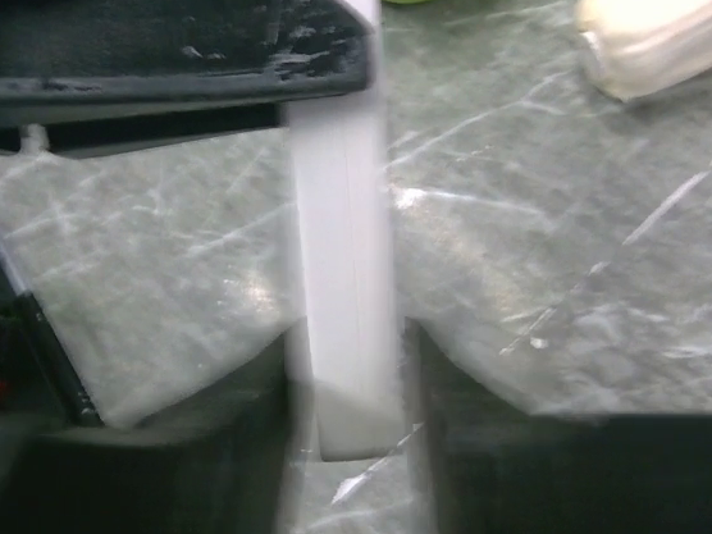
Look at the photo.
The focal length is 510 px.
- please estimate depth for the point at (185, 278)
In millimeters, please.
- approximately 365 mm
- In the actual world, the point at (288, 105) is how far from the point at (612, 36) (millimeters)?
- approximately 231 mm
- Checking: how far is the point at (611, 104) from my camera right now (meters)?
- approximately 0.307 m
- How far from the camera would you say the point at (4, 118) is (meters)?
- approximately 0.085 m
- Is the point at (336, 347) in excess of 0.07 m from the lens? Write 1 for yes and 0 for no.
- 1
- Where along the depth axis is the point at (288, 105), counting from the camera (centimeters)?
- approximately 9.7 cm
